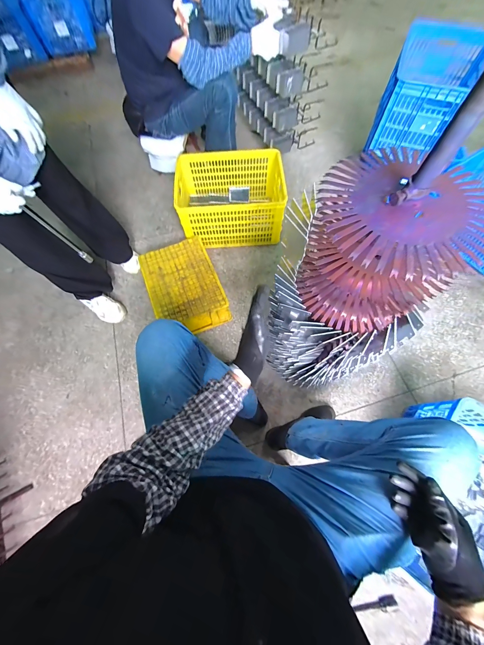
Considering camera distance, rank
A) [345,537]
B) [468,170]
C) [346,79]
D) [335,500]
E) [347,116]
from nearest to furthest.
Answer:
[345,537], [335,500], [468,170], [347,116], [346,79]

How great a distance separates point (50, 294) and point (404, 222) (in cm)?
126.7

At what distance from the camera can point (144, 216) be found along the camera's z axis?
3.983ft

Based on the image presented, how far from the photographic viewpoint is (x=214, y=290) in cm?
96.6

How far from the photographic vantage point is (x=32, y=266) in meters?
0.789

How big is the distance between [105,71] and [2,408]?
1914 millimetres

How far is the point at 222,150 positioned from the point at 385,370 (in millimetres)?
1160

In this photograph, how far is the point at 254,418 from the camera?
81.3 centimetres

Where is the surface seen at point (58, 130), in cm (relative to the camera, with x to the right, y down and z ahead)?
(-89.2, -93.2, 119.2)

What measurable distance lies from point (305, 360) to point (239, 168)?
36.56 inches

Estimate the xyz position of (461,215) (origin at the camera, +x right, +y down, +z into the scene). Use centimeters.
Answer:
(28.5, -13.9, 32.0)

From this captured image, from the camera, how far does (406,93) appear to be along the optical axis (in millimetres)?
816

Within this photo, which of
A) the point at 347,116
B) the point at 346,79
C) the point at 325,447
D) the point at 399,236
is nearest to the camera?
the point at 399,236

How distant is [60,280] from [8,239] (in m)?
0.216

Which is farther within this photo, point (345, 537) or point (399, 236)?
point (345, 537)

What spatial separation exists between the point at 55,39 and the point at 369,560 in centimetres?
241.0

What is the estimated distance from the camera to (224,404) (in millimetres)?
439

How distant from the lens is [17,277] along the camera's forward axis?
1024 millimetres

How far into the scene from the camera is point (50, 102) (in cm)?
120.7

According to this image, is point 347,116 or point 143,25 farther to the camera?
point 347,116

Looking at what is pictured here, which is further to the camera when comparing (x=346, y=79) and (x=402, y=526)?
(x=346, y=79)

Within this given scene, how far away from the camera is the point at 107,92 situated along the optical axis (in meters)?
1.485

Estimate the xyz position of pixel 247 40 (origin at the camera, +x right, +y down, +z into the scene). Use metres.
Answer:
(0.018, -0.956, 0.834)
